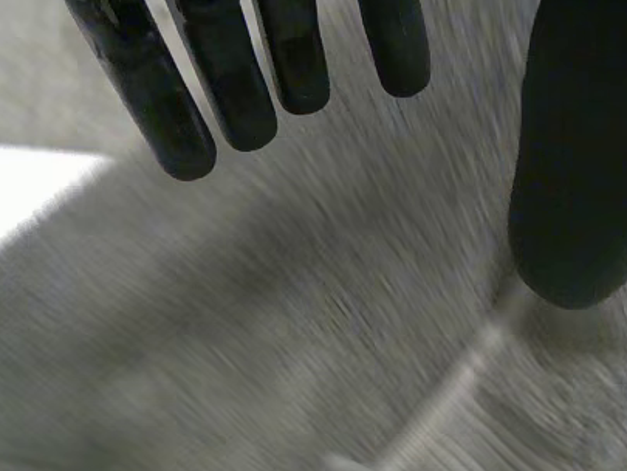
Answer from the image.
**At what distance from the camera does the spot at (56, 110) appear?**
61.1 cm

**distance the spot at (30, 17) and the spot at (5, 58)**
4.3 cm

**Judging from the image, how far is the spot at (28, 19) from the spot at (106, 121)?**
11.4 cm

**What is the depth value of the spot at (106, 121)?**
63.4 cm

